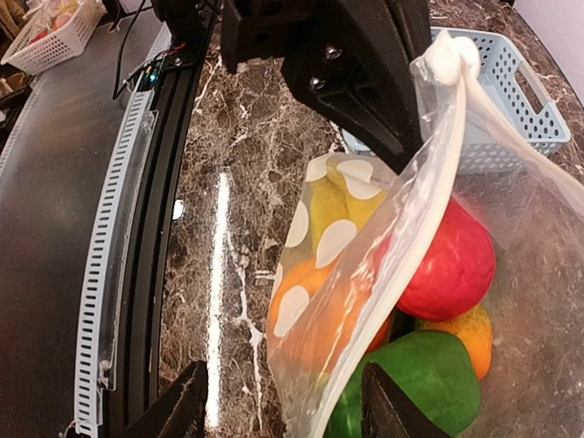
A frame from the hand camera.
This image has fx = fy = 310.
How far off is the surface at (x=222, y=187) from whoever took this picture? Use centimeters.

~38.0 centimeters

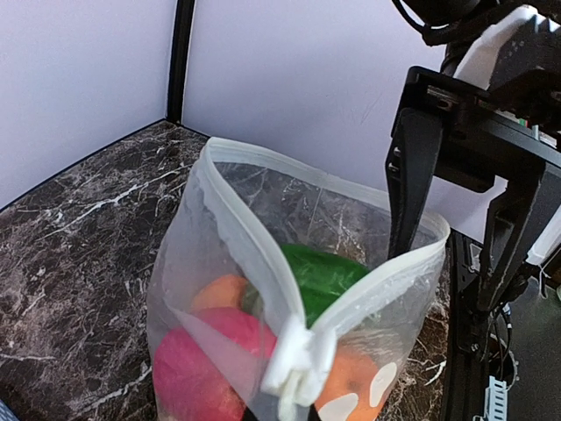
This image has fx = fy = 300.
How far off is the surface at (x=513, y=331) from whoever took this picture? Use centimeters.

~38.5 centimeters

